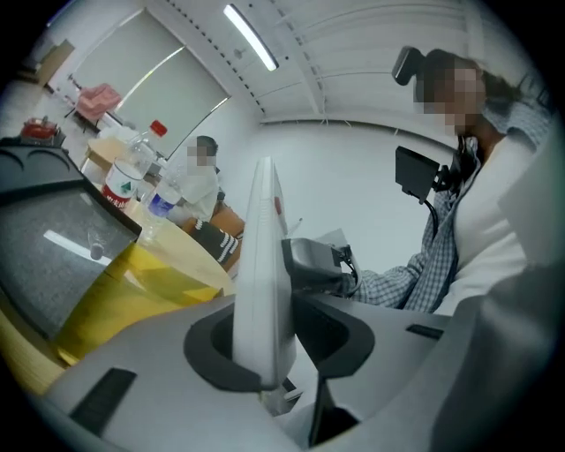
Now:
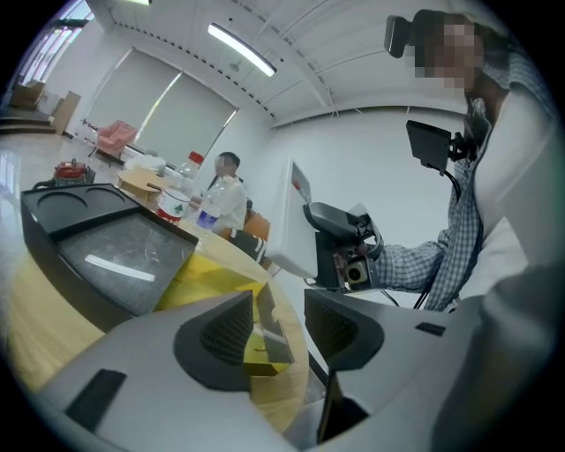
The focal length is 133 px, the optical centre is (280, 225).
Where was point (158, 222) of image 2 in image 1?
[101, 202]
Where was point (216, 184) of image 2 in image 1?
[180, 165]
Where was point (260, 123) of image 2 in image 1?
[249, 115]
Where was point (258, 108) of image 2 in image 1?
[250, 100]
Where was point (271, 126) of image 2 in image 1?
[259, 121]
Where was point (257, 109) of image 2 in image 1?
[249, 100]
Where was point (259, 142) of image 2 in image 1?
[244, 135]
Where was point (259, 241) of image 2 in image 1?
[226, 236]
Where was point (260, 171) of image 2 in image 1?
[239, 164]
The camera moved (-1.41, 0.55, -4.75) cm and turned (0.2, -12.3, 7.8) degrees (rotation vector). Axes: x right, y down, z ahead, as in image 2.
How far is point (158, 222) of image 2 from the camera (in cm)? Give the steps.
Match in image 1: (101, 202)
Lens distortion: too large to triangulate
Estimated depth ≈ 21.6 cm
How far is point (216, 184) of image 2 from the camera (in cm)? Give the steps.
Match in image 1: (180, 165)
Lens distortion: too large to triangulate
Estimated depth ≈ 33.9 cm
